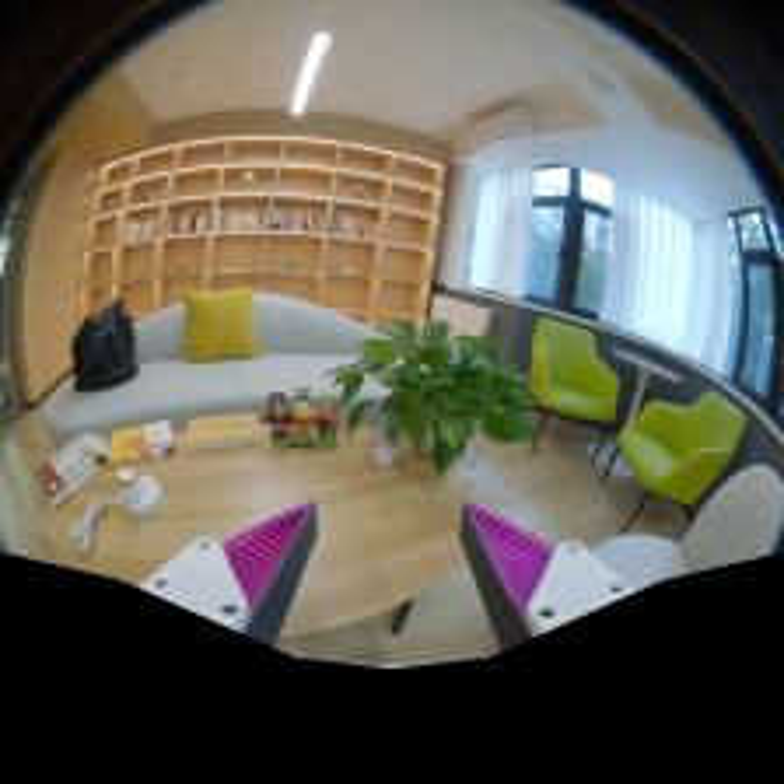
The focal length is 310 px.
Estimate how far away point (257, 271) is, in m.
2.499
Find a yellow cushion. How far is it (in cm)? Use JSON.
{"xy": [222, 323], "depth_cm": 132.7}
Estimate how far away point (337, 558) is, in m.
0.443
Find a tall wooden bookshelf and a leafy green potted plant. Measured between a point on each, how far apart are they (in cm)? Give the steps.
Tall wooden bookshelf: at (348, 229), depth ≈ 276.4 cm
Leafy green potted plant: at (446, 386), depth ≈ 59.2 cm
Gap across the image ≈ 171.1 cm
Depth gap = 276.4 - 59.2 = 217.2 cm
Total distance = √(gap across the image² + depth gap²) = √(171.1² + 217.2²) = 276.5 cm
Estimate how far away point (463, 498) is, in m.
0.628
